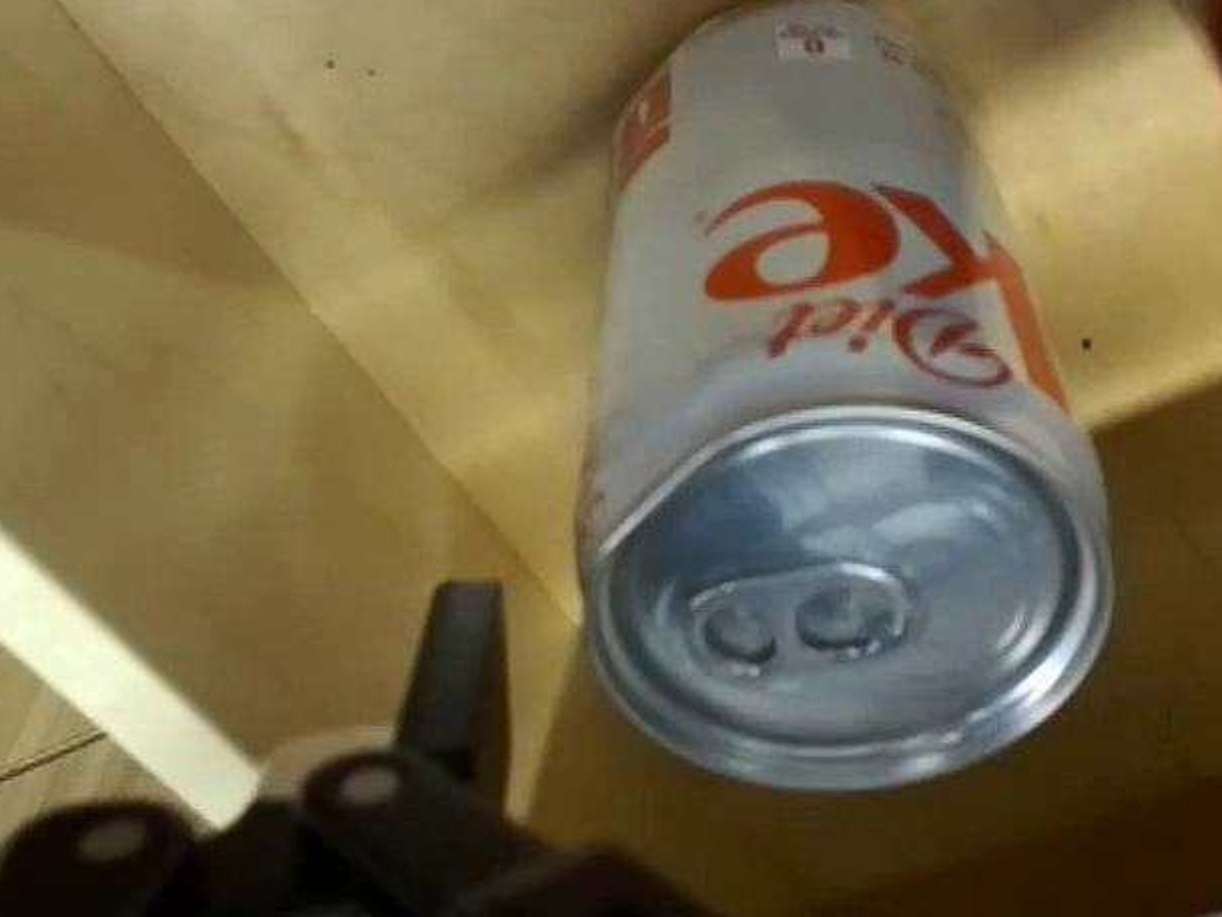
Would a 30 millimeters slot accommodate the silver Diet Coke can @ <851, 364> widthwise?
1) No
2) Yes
1

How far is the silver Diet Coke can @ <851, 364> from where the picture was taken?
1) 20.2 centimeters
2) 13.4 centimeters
2

